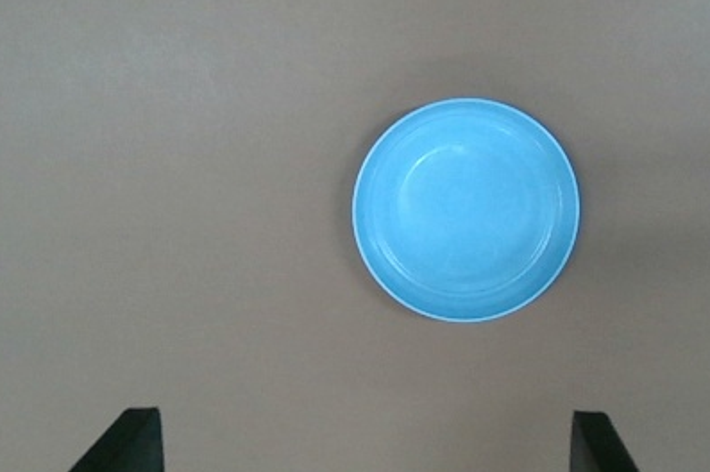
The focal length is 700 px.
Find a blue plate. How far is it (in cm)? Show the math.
Location: (465, 199)
Opposite edges: (353, 210), (578, 210)
Size in pixels = 578 - 353 = 225 px
Actual size: about 19.9 cm
Distance from the camera = focal length * actual size / size in pixels = 700 * 19.9 / 225 = 61.9 cm
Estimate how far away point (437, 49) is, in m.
0.618
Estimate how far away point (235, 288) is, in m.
0.642
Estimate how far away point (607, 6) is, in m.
0.615
